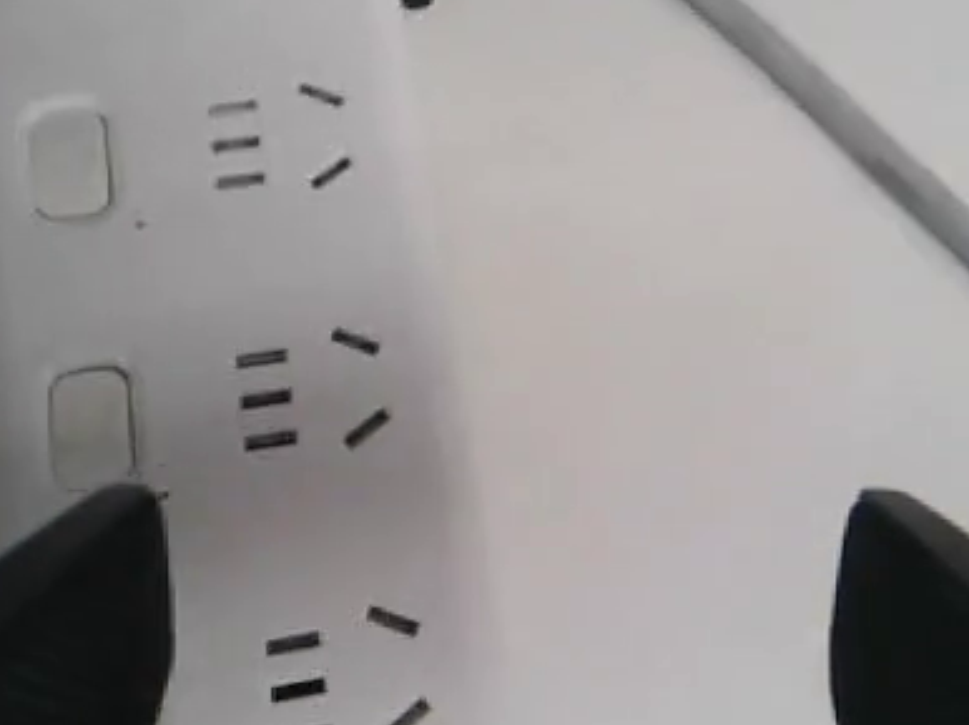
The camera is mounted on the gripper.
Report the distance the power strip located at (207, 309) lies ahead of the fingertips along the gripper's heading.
7.6 cm
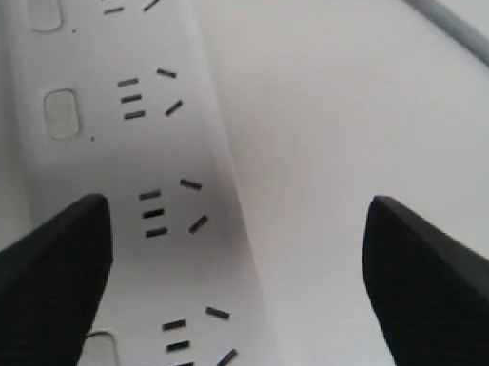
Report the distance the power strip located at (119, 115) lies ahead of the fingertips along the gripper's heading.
5.8 cm
